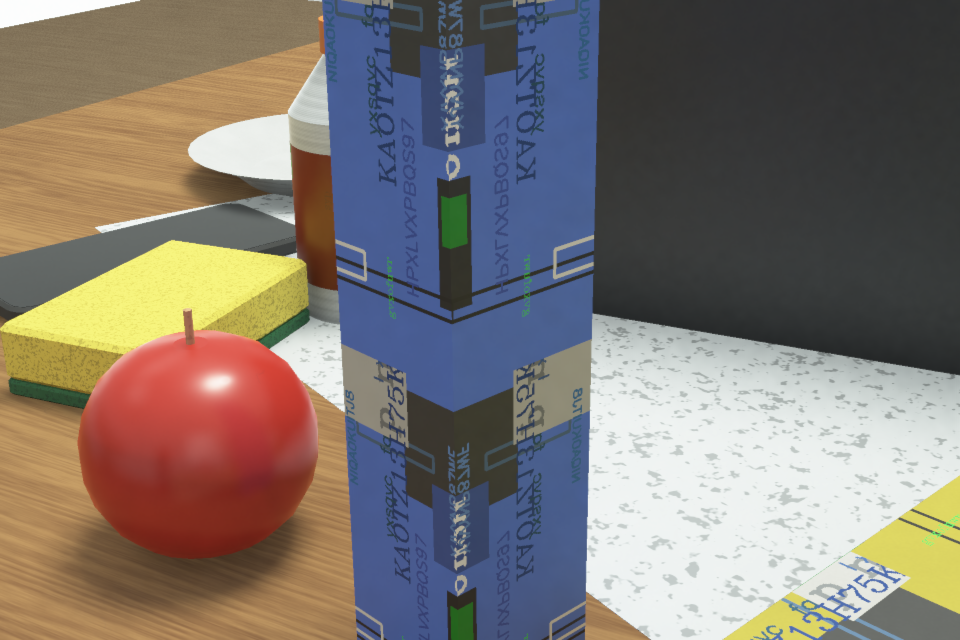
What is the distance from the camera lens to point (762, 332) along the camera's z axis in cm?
52.8

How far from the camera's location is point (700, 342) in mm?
530

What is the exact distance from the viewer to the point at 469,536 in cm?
29.9

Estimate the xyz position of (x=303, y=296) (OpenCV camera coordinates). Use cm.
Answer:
(-7.2, -1.0, 54.5)

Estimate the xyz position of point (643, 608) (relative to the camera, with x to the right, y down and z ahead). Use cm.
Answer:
(4.4, 7.8, 36.1)

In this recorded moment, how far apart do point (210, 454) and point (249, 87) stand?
2.188 ft

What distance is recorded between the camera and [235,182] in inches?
29.47

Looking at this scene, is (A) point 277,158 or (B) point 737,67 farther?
(A) point 277,158

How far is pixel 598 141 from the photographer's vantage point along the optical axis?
53.1 centimetres

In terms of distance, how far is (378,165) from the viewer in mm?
281

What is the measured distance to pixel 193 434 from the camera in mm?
353

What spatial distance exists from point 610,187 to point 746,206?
0.184 feet

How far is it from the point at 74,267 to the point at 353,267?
335 millimetres

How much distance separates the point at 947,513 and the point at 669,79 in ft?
0.761

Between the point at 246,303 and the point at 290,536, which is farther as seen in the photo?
the point at 246,303

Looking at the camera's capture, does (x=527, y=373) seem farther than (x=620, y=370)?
No

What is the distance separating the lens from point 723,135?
1.664 feet
